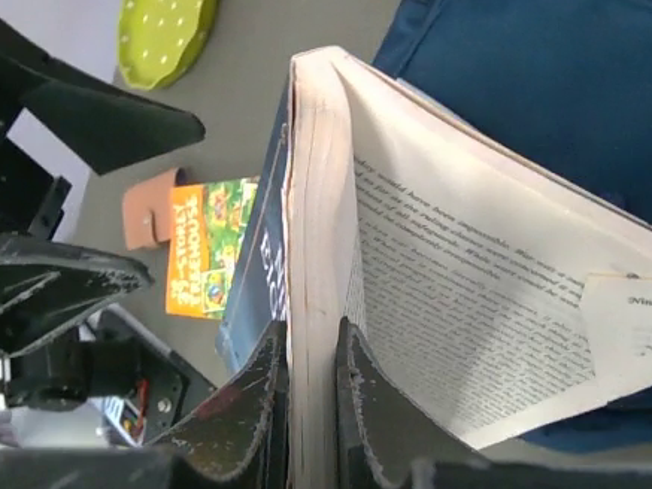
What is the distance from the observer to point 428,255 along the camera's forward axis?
166 mm

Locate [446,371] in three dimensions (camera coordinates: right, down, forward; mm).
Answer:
(41, 43, 197)

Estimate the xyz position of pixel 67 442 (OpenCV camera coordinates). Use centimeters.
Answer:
(-33.8, 25.9, 76.0)

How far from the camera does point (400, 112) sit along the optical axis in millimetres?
148

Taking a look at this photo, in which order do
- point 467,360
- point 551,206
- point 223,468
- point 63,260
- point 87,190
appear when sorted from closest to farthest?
point 223,468 < point 551,206 < point 467,360 < point 63,260 < point 87,190

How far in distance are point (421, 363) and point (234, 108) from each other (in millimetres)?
457

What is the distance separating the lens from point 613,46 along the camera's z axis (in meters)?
0.294

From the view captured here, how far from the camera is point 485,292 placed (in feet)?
0.559

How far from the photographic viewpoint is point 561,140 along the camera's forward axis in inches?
12.00

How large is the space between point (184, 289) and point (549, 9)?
414 mm

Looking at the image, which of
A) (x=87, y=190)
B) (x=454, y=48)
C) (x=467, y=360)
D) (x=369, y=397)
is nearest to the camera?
(x=369, y=397)

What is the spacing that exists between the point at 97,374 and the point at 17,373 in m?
0.087

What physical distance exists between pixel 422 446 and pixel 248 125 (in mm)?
531

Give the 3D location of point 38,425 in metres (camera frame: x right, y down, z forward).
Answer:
(-0.407, 0.256, 0.821)

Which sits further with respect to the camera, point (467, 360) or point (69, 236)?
point (69, 236)

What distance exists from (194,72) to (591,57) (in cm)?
46.5

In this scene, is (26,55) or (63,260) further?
(26,55)

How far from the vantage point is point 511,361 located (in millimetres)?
187

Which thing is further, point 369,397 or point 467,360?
point 467,360

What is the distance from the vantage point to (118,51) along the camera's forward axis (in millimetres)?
733

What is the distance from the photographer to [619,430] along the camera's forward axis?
28.6cm

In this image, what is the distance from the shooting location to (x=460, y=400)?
0.207 meters

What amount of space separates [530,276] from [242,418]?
0.104 m
